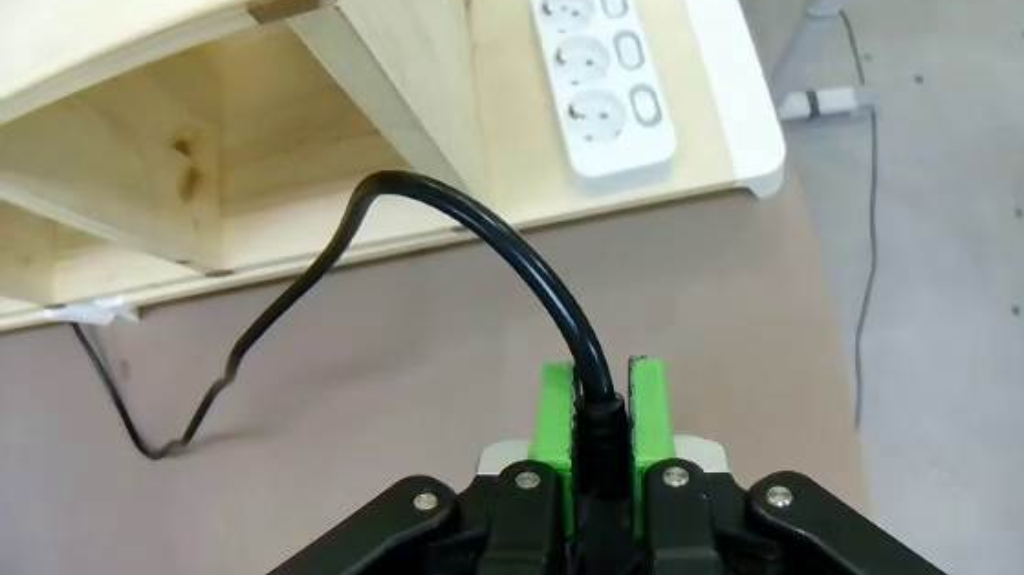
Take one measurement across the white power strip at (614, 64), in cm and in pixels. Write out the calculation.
Real span ≈ 6.8 cm
Endpoints: (551, 82), (650, 55)
Span in pixels = √((650 - 551)² + (82 - 55)²) = 103 px
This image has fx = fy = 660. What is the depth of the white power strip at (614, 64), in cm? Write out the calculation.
Distance from the camera = focal length · real span / span in pixels = 660 · 6.8 / 103 = 43.6 cm
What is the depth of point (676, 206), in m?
0.493
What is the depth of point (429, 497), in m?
0.105
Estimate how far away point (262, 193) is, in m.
0.436
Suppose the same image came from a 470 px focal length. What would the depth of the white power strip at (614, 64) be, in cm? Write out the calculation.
Distance from the camera = focal length · real span / span in pixels = 470 · 6.8 / 103 = 31.0 cm
